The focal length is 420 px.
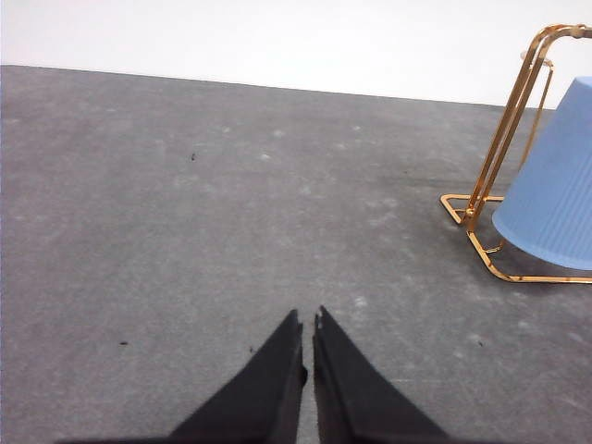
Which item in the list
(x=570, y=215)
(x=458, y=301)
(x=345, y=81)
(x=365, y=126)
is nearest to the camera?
(x=570, y=215)

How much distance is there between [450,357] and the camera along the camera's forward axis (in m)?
0.26

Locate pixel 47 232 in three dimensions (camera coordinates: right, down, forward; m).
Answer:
(-0.198, 0.009, 0.322)

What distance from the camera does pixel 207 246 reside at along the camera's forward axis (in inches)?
12.95

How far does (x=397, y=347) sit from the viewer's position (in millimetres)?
265

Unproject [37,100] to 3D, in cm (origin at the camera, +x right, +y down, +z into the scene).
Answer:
(-34.6, -15.5, 54.0)

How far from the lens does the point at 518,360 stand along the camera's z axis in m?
0.27

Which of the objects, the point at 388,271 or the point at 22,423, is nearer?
the point at 22,423

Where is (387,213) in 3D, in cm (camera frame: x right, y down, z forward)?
(7.5, -0.8, 39.9)

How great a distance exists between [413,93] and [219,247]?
0.52 meters

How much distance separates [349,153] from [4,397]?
397 mm

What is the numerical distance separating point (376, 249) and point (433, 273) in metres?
0.05

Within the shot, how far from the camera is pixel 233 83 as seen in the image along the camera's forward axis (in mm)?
688

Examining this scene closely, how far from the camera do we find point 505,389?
0.809 ft

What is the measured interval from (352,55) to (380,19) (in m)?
0.07

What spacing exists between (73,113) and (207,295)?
0.37m

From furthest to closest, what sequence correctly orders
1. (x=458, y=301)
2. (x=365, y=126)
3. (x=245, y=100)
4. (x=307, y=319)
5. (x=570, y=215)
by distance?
(x=245, y=100) → (x=365, y=126) → (x=458, y=301) → (x=570, y=215) → (x=307, y=319)

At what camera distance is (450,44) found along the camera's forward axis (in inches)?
26.50

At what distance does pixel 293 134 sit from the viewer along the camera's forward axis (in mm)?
537

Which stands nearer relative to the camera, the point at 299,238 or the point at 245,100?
the point at 299,238

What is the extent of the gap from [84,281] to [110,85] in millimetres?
430

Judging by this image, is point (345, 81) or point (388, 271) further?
point (345, 81)

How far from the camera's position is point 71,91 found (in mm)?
579
